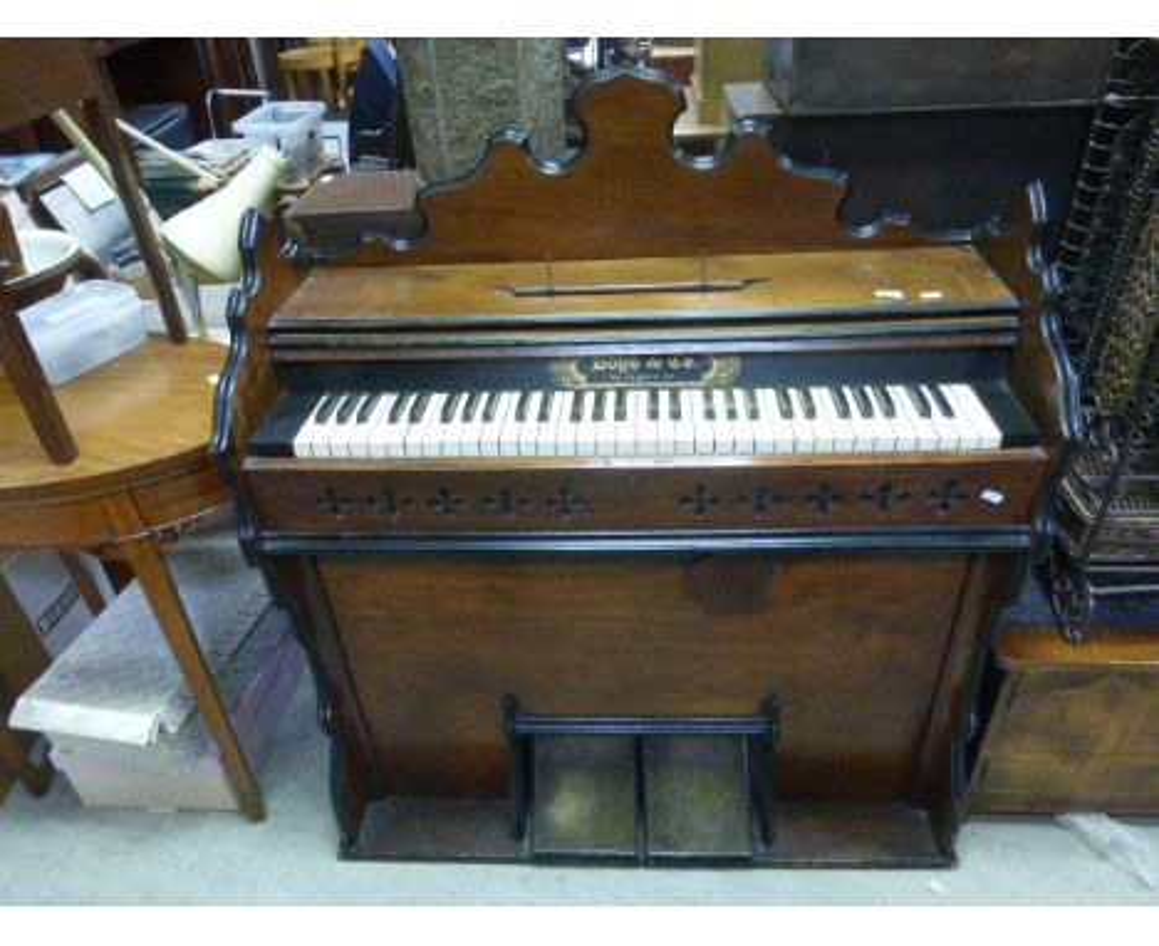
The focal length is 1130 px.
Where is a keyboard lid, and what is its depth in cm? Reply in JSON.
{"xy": [645, 290], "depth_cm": 140.7}
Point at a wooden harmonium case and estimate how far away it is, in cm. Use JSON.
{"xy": [647, 551], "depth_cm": 135.5}
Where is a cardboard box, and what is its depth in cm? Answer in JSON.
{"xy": [149, 694], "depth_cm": 169.0}
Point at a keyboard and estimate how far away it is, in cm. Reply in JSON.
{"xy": [650, 424], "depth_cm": 131.7}
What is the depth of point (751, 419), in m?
1.32
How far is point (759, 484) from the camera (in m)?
1.30
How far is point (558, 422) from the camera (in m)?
1.33
